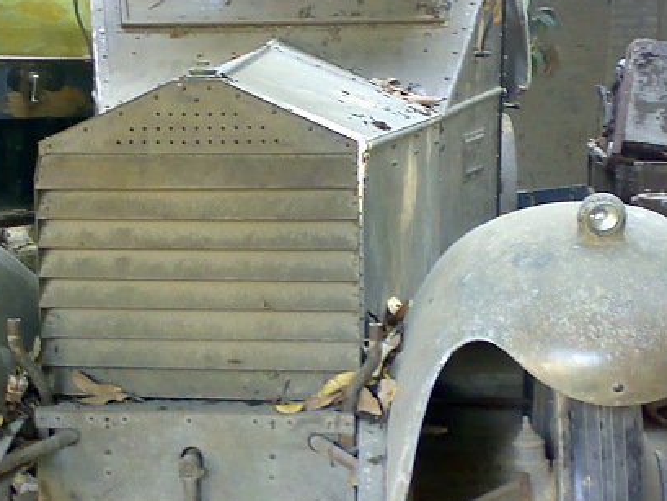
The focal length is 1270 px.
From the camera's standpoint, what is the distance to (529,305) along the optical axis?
2817mm

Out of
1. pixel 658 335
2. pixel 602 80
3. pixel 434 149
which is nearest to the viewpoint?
pixel 658 335

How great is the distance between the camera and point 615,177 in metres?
7.64

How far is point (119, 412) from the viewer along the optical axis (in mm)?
3109

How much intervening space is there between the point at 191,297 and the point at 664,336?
3.64 feet

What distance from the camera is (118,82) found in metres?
4.18

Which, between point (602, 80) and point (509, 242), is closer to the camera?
point (509, 242)

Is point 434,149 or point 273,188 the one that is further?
point 434,149

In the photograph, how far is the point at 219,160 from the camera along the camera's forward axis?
305cm

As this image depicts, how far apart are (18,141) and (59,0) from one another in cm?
68

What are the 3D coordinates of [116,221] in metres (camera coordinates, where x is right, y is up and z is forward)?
(-0.54, 0.07, 3.10)

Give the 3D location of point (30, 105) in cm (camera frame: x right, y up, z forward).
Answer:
(-138, 66, 569)

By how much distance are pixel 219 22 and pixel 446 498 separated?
1.74m

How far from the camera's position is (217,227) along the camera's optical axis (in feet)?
10.1

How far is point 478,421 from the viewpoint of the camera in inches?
143

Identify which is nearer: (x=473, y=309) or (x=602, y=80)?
(x=473, y=309)

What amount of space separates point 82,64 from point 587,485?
3738 millimetres

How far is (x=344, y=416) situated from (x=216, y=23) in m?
1.71

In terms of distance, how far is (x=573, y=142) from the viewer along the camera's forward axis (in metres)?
10.6

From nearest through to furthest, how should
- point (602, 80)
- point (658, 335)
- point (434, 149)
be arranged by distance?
point (658, 335)
point (434, 149)
point (602, 80)

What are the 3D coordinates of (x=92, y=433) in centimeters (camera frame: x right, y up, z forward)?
(-60, -46, 312)

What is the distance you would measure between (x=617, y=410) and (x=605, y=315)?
0.27 m

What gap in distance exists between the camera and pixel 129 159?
3.07m
